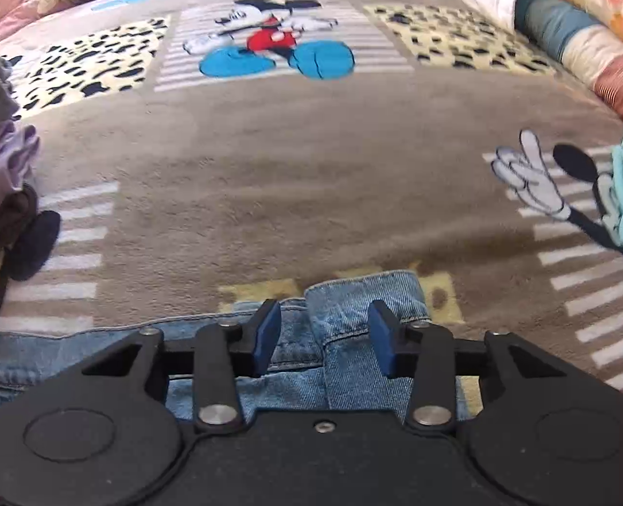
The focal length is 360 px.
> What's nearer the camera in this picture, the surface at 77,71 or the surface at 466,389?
the surface at 466,389
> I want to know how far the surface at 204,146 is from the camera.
28.0cm
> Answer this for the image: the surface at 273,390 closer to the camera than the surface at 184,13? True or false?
true
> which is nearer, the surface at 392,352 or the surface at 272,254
the surface at 392,352
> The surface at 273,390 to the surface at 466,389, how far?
9.9cm
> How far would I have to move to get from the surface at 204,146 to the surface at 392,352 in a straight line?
24.5cm
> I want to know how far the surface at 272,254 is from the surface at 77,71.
44.4cm
